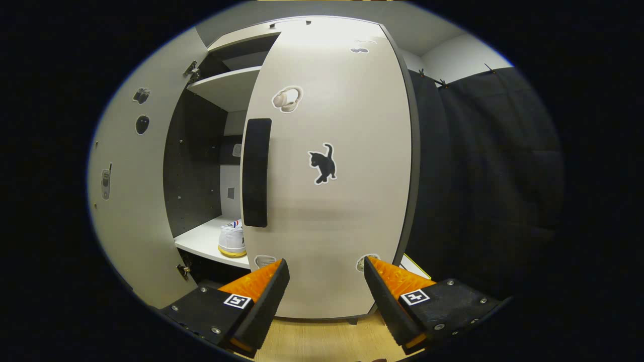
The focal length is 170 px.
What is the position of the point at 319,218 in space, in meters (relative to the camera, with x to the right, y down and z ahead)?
(-0.005, 0.054, 0.220)

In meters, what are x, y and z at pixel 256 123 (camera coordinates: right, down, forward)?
(-0.078, -0.082, 0.163)

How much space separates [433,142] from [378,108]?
0.807 m

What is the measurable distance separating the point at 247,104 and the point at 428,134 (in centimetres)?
96.2

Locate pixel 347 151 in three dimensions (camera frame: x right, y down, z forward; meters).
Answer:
(0.033, -0.052, 0.212)

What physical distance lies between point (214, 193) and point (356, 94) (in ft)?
1.890

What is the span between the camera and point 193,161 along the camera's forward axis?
1.201ft

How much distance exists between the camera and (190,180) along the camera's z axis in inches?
14.07

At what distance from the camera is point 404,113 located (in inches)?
8.25

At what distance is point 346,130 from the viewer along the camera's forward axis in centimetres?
20.8

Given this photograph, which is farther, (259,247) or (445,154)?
(445,154)

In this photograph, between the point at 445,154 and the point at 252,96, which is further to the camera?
the point at 445,154

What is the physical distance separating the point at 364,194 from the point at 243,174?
162mm

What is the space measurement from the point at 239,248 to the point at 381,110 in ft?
1.267

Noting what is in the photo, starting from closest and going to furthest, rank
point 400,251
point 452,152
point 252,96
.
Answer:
point 252,96 → point 400,251 → point 452,152

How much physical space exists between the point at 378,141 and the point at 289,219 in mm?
180

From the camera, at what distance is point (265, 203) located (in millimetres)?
179

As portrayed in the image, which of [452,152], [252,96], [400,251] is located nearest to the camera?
[252,96]

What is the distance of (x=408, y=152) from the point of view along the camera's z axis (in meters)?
0.216

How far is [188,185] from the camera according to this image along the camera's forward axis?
1.142 ft

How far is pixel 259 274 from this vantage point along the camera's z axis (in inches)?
4.25

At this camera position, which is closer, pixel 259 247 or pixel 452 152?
pixel 259 247

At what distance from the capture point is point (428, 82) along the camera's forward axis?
27.97 inches
